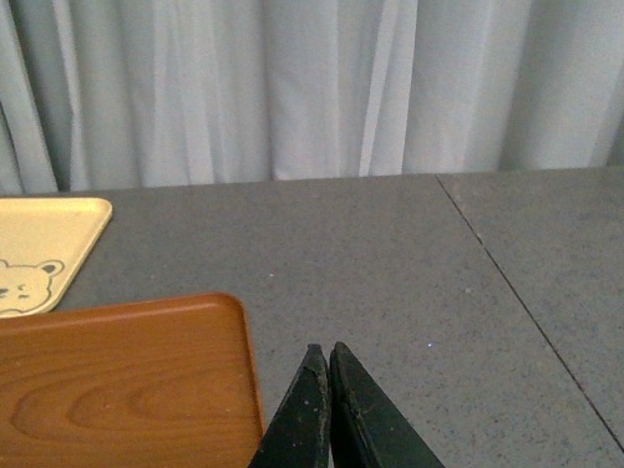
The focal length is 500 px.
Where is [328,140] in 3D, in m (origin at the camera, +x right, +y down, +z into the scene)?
(0.021, -0.125, 0.664)

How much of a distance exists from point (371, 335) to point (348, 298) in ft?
0.18

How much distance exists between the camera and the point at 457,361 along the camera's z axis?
1.375 ft

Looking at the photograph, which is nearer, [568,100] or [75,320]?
[75,320]

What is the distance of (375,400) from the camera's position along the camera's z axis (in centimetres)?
8.0

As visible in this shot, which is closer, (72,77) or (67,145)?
(72,77)

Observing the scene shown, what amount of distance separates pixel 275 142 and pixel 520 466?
1.577ft

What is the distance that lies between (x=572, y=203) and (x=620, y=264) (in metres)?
0.14

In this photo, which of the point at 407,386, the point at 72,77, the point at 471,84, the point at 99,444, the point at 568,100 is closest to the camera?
the point at 99,444

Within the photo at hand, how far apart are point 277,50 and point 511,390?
0.45 m

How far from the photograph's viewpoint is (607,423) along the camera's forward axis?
36.8cm

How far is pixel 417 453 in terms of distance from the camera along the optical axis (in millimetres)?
69

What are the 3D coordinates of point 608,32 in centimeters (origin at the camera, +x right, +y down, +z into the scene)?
(36.4, -24.7, 62.9)

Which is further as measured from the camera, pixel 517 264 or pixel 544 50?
pixel 544 50

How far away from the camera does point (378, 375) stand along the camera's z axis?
403 mm

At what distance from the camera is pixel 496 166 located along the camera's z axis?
2.503ft

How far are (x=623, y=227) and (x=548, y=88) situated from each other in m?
0.21

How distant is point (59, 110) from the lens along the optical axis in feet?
2.06

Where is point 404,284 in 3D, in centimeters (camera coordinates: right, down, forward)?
(9.3, 5.1, 50.8)

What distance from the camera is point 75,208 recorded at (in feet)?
2.06

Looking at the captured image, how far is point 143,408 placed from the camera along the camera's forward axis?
0.37 metres

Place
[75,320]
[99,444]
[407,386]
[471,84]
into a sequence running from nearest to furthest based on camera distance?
[99,444] → [407,386] → [75,320] → [471,84]

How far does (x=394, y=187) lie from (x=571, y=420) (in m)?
0.39
